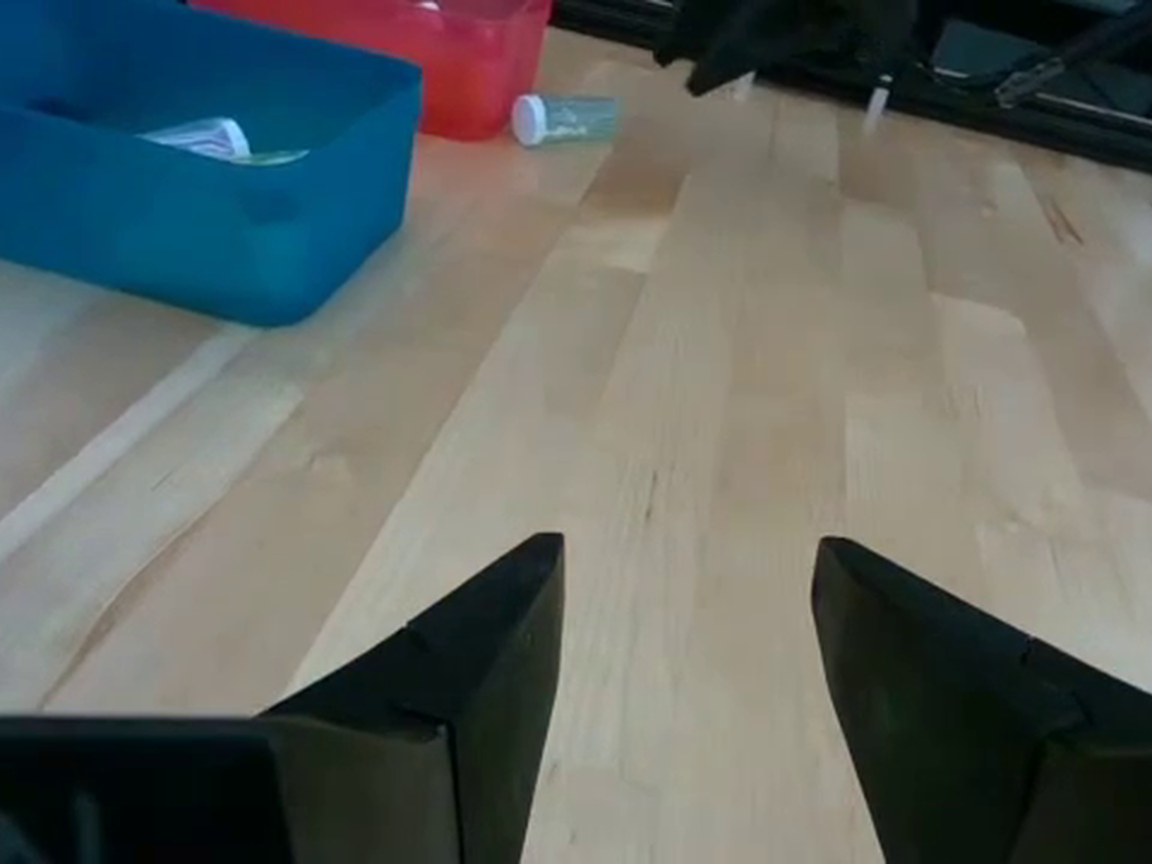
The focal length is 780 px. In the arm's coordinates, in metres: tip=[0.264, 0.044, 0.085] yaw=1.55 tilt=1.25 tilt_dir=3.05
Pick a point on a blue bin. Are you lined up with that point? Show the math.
Blue bin: pixel (164, 214)
Where the gripper would land if it went straight down: (588, 863)
Offset right in the image ≈ -0.158 m
Offset up in the image ≈ 0.177 m
Image right, in the arm's axes = (cos(yaw), sin(yaw)) = (cos(1.55), sin(1.55)) = (0.021, 1.000)
Image up, in the arm's axes = (-sin(yaw), cos(yaw)) = (-1.000, 0.021)
Move = offset right × image right + offset up × image up = -0.158 × (0.021, 1.000) + 0.177 × (-1.000, 0.021) = (-0.180, -0.154) m
New position = tip + move = (0.264, 0.044) + (-0.180, -0.154) = (0.084, -0.110) m
Distance to move = √((-0.180)² + (-0.154)²) = 0.237 m
Lined up (within 0.02 m)? 0.237 ≥ 0.02, so no
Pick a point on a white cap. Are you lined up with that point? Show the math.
White cap: pixel (531, 121)
Where the gripper would land if it went straight down: (588, 863)
Offset right in the image ≈ -0.050 m
Offset up in the image ≈ 0.386 m
Image right, in the arm's axes = (cos(yaw), sin(yaw)) = (cos(1.55), sin(1.55)) = (0.021, 1.000)
Image up, in the arm's axes = (-sin(yaw), cos(yaw)) = (-1.000, 0.021)
Move = offset right × image right + offset up × image up = -0.050 × (0.021, 1.000) + 0.386 × (-1.000, 0.021) = (-0.387, -0.042) m
New position = tip + move = (0.264, 0.044) + (-0.387, -0.042) = (-0.123, 0.002) m
Distance to move = √((-0.387)² + (-0.042)²) = 0.389 m
Lined up (within 0.02 m)? 0.389 ≥ 0.02, so no
